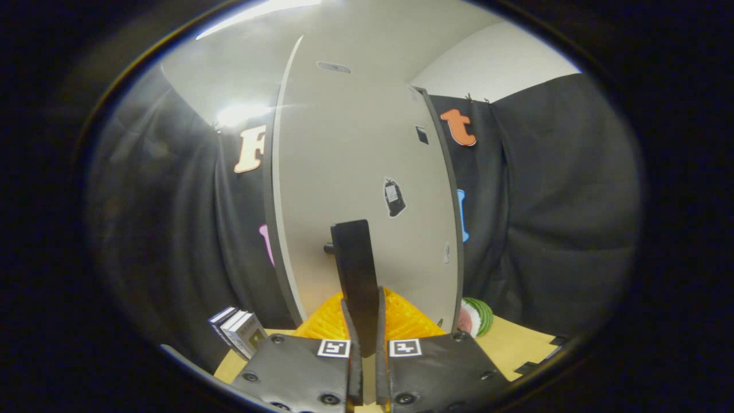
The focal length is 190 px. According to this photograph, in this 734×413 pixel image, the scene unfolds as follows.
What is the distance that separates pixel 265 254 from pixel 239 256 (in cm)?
13.2

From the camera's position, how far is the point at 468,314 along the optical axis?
0.496 meters

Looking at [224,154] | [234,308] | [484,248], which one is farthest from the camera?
[484,248]

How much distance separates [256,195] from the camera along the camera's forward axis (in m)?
0.687

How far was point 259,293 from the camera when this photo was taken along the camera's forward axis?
655 millimetres

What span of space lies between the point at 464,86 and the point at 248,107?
59.85 inches

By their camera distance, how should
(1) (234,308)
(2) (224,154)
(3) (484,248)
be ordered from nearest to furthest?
(1) (234,308), (2) (224,154), (3) (484,248)

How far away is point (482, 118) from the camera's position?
829mm

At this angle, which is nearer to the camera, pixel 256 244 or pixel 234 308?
pixel 234 308

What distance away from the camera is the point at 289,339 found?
6.6cm

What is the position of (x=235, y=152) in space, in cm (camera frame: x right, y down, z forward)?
(-64.8, -33.7, 67.7)

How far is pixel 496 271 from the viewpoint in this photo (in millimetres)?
879

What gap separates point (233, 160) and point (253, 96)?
49.1cm

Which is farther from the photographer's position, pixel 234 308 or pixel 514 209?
pixel 514 209

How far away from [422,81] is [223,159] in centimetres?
200.8

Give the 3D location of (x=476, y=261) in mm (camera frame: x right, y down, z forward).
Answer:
(536, 278, 829)

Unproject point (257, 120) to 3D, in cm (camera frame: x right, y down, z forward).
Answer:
(-56.9, -53.8, 70.0)

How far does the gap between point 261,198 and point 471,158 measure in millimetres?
1011

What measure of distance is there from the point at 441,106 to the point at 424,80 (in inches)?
45.46

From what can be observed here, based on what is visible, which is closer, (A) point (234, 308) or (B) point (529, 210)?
(A) point (234, 308)

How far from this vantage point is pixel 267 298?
661mm

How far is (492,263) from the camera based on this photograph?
0.852 meters

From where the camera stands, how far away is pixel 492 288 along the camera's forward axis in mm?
888
